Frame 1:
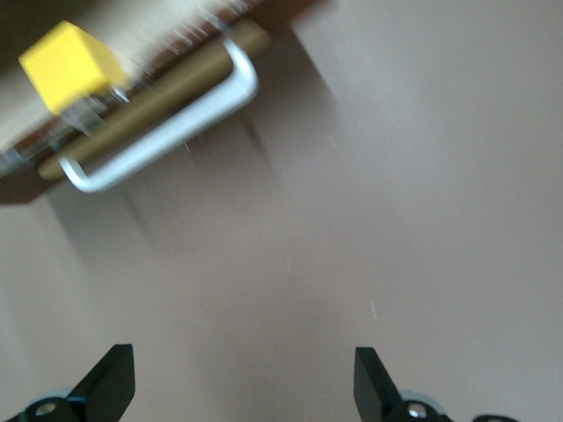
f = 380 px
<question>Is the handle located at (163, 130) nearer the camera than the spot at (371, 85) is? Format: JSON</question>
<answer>{"value": true}</answer>
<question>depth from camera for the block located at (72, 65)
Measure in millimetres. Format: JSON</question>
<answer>{"value_mm": 273}</answer>
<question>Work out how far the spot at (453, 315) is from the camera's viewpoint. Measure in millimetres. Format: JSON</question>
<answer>{"value_mm": 395}</answer>
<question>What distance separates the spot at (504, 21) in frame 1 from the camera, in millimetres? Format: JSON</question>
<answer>{"value_mm": 383}</answer>
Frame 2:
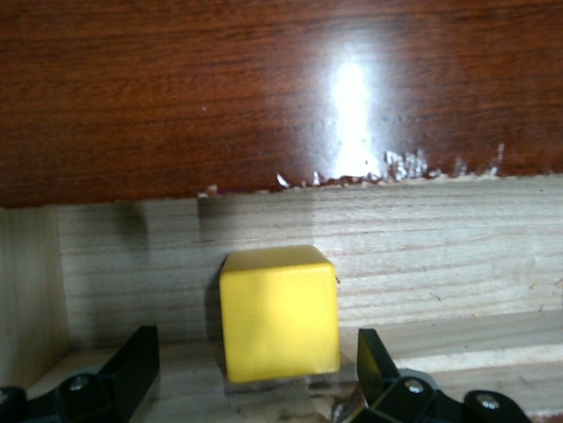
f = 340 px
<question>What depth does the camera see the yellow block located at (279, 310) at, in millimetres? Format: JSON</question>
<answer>{"value_mm": 149}</answer>
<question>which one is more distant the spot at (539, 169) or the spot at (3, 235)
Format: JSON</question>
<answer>{"value": "spot at (3, 235)"}</answer>
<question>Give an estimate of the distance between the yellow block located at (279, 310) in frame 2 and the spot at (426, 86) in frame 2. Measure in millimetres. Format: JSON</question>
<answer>{"value_mm": 104}</answer>
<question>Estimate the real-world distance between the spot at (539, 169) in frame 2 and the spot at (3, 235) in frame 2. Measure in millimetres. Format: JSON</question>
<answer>{"value_mm": 212}</answer>
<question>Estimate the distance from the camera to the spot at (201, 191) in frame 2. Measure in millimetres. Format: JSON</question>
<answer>{"value_mm": 101}</answer>
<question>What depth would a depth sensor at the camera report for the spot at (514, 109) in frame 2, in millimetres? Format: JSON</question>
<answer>{"value_mm": 107}</answer>
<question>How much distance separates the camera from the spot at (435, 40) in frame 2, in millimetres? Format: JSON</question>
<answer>{"value_mm": 105}</answer>
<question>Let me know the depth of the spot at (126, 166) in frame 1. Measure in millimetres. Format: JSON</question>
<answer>{"value_mm": 319}</answer>
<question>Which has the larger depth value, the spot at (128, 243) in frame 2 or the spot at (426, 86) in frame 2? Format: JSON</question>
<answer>{"value": "spot at (128, 243) in frame 2"}</answer>
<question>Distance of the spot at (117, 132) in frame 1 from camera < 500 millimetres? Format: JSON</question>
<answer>{"value": true}</answer>
